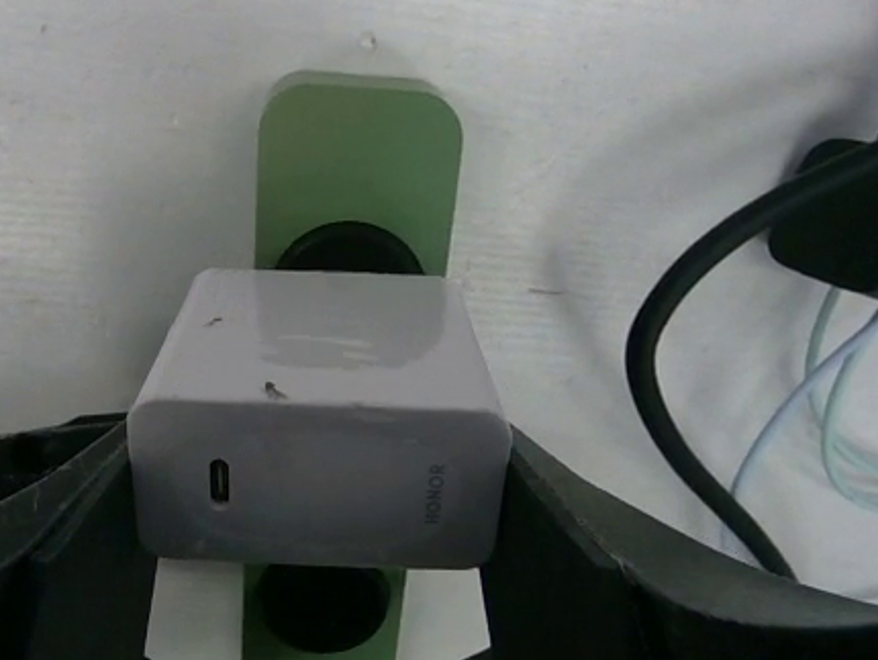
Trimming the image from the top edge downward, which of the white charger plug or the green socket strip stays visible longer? the white charger plug
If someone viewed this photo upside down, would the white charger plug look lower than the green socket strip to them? no
